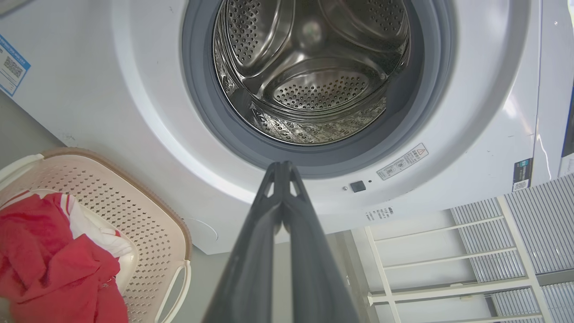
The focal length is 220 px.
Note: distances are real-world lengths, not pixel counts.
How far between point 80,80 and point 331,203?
44.9 cm

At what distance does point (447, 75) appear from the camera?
0.26m

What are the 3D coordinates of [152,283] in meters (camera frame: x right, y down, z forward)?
(-0.251, 0.242, 0.408)

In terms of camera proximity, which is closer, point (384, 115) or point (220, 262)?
point (384, 115)

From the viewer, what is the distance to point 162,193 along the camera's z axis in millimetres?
445

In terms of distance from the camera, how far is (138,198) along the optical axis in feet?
1.32

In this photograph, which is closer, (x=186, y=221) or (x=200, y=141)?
(x=200, y=141)

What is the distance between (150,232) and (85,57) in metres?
0.33

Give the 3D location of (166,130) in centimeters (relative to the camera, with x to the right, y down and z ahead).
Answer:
(-19.6, -4.2, 36.2)

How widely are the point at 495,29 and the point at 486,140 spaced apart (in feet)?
0.45

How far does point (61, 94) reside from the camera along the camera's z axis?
33.0cm

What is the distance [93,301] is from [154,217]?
0.506ft

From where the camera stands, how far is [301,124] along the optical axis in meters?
0.72

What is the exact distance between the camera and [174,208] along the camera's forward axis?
1.562ft

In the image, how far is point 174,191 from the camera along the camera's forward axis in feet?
1.43

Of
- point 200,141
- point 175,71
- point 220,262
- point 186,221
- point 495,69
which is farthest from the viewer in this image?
point 220,262

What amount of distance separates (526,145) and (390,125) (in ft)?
0.59

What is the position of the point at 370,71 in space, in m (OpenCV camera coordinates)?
(0.247, -0.243, 0.632)

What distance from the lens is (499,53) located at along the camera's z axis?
0.767 ft

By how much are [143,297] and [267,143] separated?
36.3 cm

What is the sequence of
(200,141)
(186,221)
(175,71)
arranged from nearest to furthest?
(175,71) < (200,141) < (186,221)

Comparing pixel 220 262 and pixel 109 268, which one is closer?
pixel 109 268

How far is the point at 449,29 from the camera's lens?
0.760 ft
